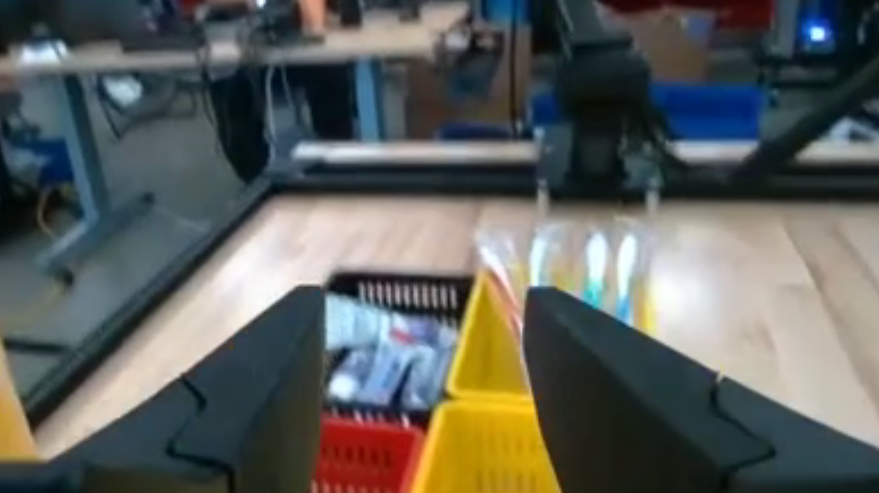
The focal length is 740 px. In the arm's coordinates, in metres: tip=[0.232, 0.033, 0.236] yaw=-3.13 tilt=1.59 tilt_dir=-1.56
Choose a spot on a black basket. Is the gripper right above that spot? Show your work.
Black basket: pixel (414, 294)
Spot straight below the gripper: below the image
Gap right in the image ~ 0.015 m
Gap up in the image ~ 0.394 m
Image right, in the arm's axes = (cos(yaw), sin(yaw)) = (cos(-3.13), sin(-3.13)) = (-1.000, -0.012)
Image up, in the arm's axes = (-sin(yaw), cos(yaw)) = (0.012, -1.000)
Move = gap right * image right + gap up * image up = 0.015 * (-1.000, -0.012) + 0.394 * (0.012, -1.000) = (-0.010, -0.394) m
Goal = tip + move = (0.232, 0.033) + (-0.010, -0.394) = (0.222, -0.361) m
Length of the move = sqrt((-0.010)**2 + (-0.394)**2) = 0.394 m
Lined up (within 0.02 m)? 0.394 >= 0.02, so no
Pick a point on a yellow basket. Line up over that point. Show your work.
Yellow basket: pixel (484, 478)
Spot straight below the gripper: below the image
Gap right in the image ~ 0.041 m
Gap up in the image ~ 0.229 m
Image right, in the arm's axes = (cos(yaw), sin(yaw)) = (cos(-3.13), sin(-3.13)) = (-1.000, -0.012)
Image up, in the arm's axes = (-sin(yaw), cos(yaw)) = (0.012, -1.000)
Move = gap right * image right + gap up * image up = 0.041 * (-1.000, -0.012) + 0.229 * (0.012, -1.000) = (-0.038, -0.229) m
Goal = tip + move = (0.232, 0.033) + (-0.038, -0.229) = (0.194, -0.196) m
Length of the move = sqrt((-0.038)**2 + (-0.229)**2) = 0.232 m
Lined up to begin with (within 0.02 m)? 0.232 >= 0.02, so no
